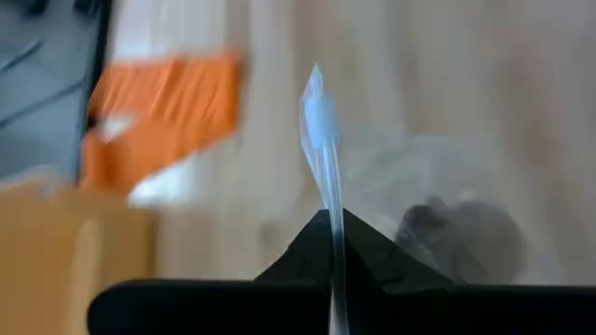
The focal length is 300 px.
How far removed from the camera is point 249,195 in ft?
1.105

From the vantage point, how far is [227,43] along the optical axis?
41.0 centimetres

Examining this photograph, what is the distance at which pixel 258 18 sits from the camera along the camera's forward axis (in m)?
0.395

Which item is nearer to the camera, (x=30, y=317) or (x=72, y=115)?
(x=30, y=317)

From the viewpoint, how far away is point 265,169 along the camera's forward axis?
33.5 cm

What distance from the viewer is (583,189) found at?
21.1 centimetres

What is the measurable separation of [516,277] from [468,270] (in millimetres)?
31

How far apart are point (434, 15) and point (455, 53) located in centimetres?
4.8

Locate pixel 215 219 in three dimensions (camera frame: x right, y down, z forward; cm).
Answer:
(-9.5, 6.0, 35.0)

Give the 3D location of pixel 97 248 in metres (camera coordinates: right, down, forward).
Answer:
(-0.208, 0.084, 0.313)

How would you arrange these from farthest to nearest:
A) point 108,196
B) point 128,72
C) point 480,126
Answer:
point 128,72
point 108,196
point 480,126

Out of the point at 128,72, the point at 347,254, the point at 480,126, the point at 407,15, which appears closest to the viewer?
the point at 347,254

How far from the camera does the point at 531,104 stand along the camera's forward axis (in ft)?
0.776

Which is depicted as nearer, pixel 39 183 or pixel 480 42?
pixel 480 42

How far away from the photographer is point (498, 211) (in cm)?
23.0

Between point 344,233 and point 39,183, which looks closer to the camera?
point 344,233

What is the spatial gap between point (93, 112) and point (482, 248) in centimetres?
58.7

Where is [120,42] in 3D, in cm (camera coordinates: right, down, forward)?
(-31.7, -22.3, 54.0)

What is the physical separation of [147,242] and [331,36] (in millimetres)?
334

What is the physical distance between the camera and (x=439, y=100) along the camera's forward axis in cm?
26.9

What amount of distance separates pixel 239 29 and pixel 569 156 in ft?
1.241

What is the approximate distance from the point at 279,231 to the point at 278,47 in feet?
0.720

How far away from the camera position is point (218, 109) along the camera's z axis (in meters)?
0.380
